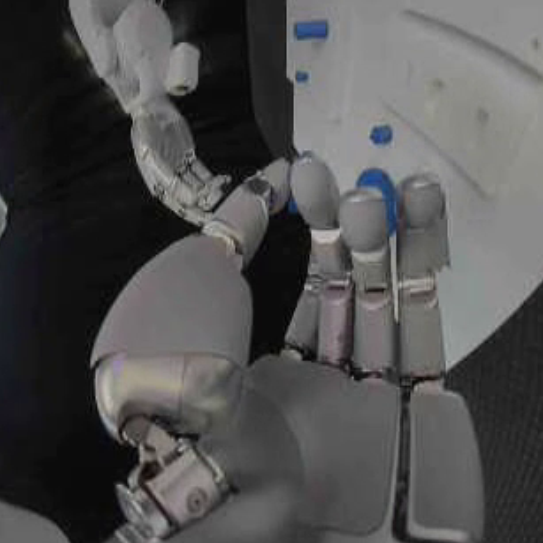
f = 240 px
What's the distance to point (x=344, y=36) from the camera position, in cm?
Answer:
18 cm.
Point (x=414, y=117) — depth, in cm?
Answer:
14 cm.
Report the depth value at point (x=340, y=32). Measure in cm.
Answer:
18 cm.
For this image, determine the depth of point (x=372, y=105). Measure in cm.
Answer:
19 cm.
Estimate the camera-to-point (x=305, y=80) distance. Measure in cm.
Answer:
28 cm.
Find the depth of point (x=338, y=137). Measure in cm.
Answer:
27 cm.
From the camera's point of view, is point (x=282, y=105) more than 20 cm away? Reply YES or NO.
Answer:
YES.
